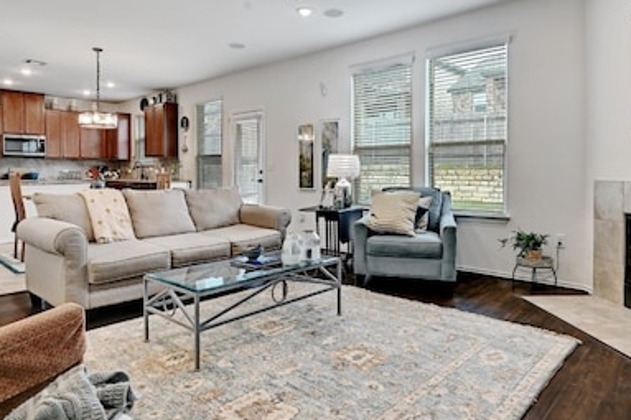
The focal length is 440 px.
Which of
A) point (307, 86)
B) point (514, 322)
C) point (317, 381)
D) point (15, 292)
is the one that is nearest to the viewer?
point (317, 381)

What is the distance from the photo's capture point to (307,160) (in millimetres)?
6006

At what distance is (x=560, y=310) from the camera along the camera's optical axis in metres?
3.44

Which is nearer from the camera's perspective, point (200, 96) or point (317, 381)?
point (317, 381)

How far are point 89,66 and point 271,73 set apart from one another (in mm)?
2698

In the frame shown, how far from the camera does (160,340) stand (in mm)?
2800

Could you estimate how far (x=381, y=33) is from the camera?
506 centimetres

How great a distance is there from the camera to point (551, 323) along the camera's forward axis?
3.17 m

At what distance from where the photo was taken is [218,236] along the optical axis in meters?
4.05

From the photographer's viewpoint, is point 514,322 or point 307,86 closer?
point 514,322

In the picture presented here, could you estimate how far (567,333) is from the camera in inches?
118

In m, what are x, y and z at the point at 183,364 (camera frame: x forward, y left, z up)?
(2.46, 0.72, -0.83)

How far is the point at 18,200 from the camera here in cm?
496

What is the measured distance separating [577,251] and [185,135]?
21.3 ft

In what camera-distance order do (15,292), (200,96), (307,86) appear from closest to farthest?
(15,292)
(307,86)
(200,96)

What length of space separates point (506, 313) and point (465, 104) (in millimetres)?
2194

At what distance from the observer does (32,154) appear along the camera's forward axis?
324 inches

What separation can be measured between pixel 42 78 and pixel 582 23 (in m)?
7.66

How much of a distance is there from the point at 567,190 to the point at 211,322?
3276 mm

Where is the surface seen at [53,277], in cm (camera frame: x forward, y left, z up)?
(313, 184, -46)

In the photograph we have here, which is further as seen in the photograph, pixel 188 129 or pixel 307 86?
pixel 188 129

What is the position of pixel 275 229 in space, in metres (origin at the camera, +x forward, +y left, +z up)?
(4.45, 0.40, -0.18)

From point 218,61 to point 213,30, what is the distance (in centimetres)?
143
